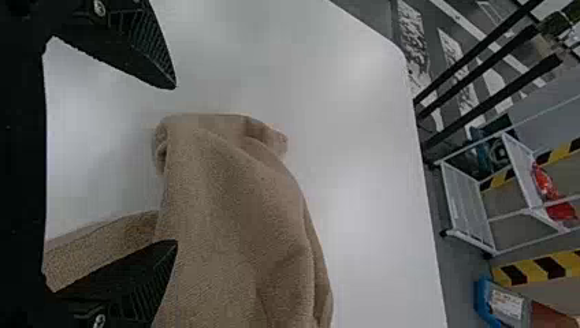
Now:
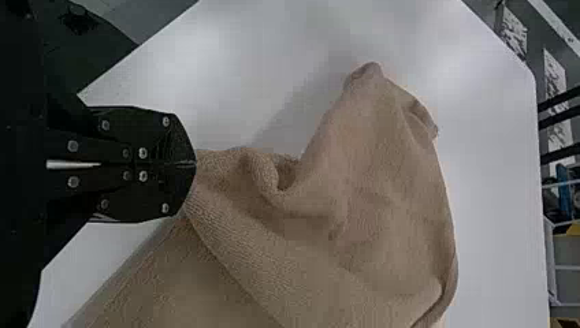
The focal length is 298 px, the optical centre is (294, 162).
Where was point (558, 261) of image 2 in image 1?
[489, 215]
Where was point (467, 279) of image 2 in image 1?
[342, 281]
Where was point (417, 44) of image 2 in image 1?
[263, 40]
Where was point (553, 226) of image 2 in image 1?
[478, 183]
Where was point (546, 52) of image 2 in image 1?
[440, 31]
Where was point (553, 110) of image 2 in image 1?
[455, 76]
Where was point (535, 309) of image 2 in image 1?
[426, 287]
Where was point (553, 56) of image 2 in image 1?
[447, 34]
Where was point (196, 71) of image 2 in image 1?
out of view
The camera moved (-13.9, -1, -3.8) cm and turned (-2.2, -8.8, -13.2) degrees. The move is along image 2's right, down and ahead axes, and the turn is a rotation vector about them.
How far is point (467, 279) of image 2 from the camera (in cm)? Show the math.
In image 1: (342, 281)
Lens distortion: small
Without the rotation = (342, 281) rotated by (2.2, 8.8, 13.2) degrees = (361, 284)
Parallax in x = 361 - 467 = -106 px
Pixels from centre = 361 - 294 = 67 px
Depth = (focal length × move right - pixels from centre × move ahead) / parallax = (298 × (-13.9) - 67 × (-3.8)) / (-106) = (-4142.2 - (-254.6)) / (-106) = -3887.6 / (-106) = 36.7 cm
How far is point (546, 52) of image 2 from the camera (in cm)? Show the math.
In image 1: (440, 31)
Lens distortion: small
Without the rotation = (440, 31) rotated by (2.2, 8.8, 13.2) degrees = (537, 50)
Parallax in x = 537 - 546 = -9 px, too small to triangulate
Estimated depth ≈ 345.4 cm
